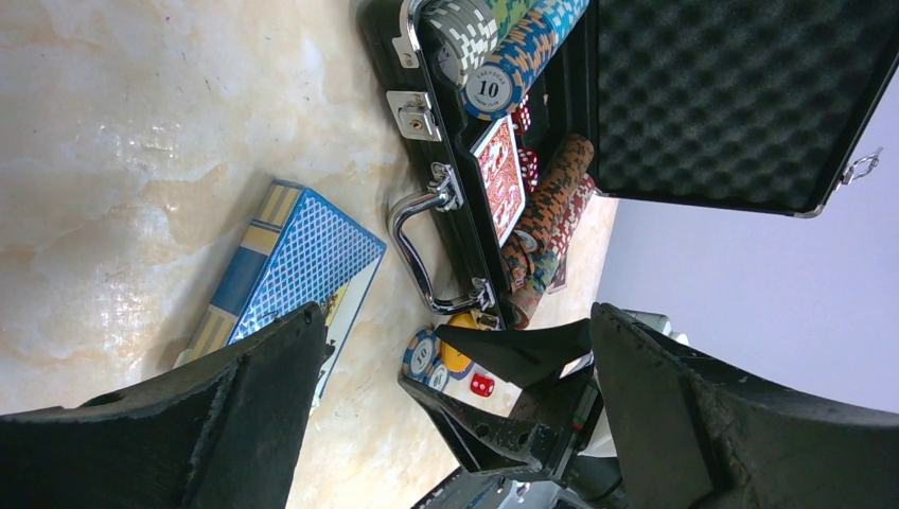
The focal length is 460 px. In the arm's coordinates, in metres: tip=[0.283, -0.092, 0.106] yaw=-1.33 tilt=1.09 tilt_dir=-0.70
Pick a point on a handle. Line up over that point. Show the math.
Handle: at (441, 198)
Spot straight below the gripper: (299, 268)
Error right in the image ≈ 0.094 m
Error up in the image ≈ 0.014 m
Image right, in the arm's axes = (cos(yaw), sin(yaw)) = (cos(-1.33), sin(-1.33)) = (0.238, -0.971)
Image up, in the arm's axes = (-sin(yaw), cos(yaw)) = (0.971, 0.238)
Move = error right × image right + error up × image up = 0.094 × (0.238, -0.971) + 0.014 × (0.971, 0.238) = (0.036, -0.088) m
Goal = tip + move = (0.283, -0.092) + (0.036, -0.088) = (0.319, -0.180) m
Distance to move = √(0.036² + (-0.088)²) = 0.095 m
Lined up before moving (within 0.02 m)? 0.095 ≥ 0.02, so no
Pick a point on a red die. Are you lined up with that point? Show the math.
Red die: at (485, 386)
Spot straight below the gripper: (299, 268)
Error right in the image ≈ 0.212 m
Error up in the image ≈ -0.188 m
Image right, in the arm's axes = (cos(yaw), sin(yaw)) = (cos(-1.33), sin(-1.33)) = (0.238, -0.971)
Image up, in the arm's axes = (-sin(yaw), cos(yaw)) = (0.971, 0.238)
Move = error right × image right + error up × image up = 0.212 × (0.238, -0.971) + (-0.188) × (0.971, 0.238) = (-0.132, -0.251) m
Goal = tip + move = (0.283, -0.092) + (-0.132, -0.251) = (0.151, -0.343) m
Distance to move = √((-0.132)² + (-0.251)²) = 0.284 m
Lined up (within 0.02 m)? 0.284 ≥ 0.02, so no
